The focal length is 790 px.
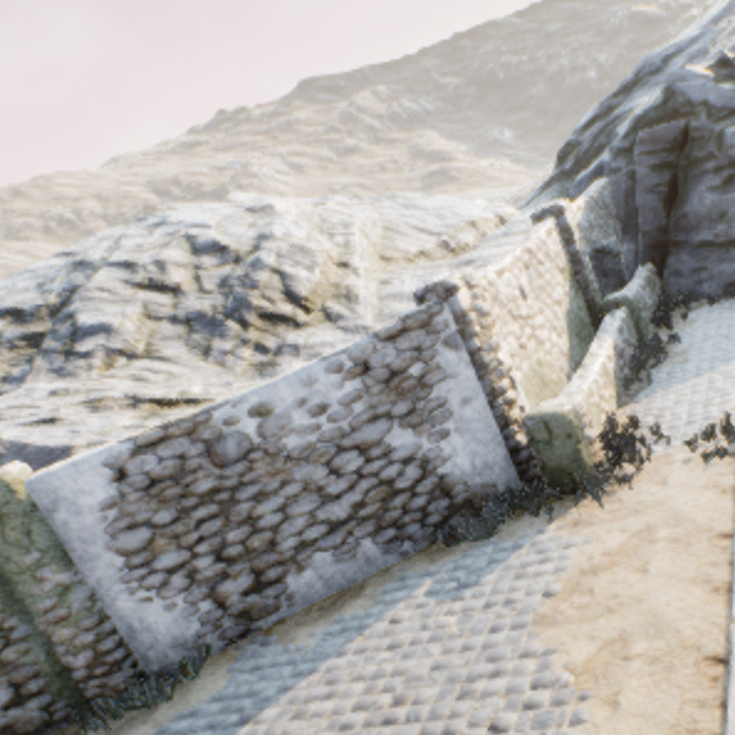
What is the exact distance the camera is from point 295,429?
34.2 feet

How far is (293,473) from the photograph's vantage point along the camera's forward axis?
10.5 meters

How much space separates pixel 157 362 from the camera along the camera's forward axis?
16541 mm

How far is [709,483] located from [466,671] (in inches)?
148

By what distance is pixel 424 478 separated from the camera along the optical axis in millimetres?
10691

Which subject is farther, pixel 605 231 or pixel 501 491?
pixel 605 231

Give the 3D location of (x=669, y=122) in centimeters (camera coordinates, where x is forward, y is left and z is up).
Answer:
(1834, -715, 572)

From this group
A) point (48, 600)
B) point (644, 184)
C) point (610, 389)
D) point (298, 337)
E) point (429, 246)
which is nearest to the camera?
point (48, 600)

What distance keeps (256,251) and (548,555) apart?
1258cm

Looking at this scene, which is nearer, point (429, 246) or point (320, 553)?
point (320, 553)

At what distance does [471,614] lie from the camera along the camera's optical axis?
27.9ft

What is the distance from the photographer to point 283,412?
10378 mm

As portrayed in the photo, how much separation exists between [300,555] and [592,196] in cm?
1225

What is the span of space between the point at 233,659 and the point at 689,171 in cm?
1434

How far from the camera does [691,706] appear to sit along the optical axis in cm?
558

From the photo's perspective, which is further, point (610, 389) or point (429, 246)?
point (429, 246)

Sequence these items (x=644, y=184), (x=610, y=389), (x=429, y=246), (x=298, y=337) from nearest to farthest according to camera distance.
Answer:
(x=610, y=389)
(x=298, y=337)
(x=644, y=184)
(x=429, y=246)

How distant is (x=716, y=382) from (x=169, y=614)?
8.67 meters

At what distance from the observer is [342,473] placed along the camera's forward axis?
10551mm

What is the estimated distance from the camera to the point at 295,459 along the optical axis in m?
10.5

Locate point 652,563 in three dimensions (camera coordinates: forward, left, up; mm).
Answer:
(7782, -2997, -2056)

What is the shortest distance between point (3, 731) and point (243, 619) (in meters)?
3.13

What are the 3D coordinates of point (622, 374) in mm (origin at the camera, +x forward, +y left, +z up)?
(13578, -4559, -134)
